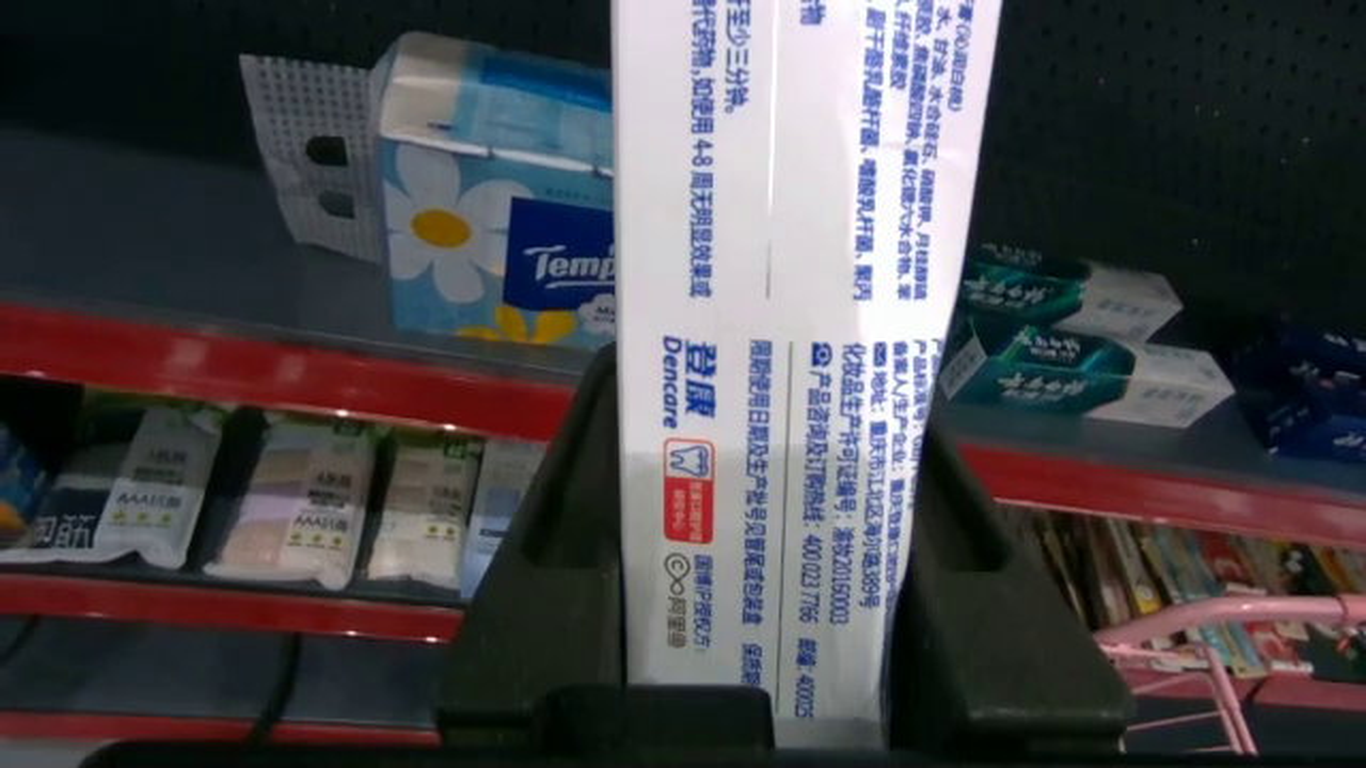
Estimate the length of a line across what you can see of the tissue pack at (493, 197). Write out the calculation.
Real size ≈ 16.0 cm
Opposite edges: (489, 47), (498, 337)
Apparent size = √((498 - 489)² + (337 - 47)²) = 290 px
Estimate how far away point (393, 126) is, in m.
0.325
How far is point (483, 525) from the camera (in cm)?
75.7
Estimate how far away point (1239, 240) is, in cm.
73.8
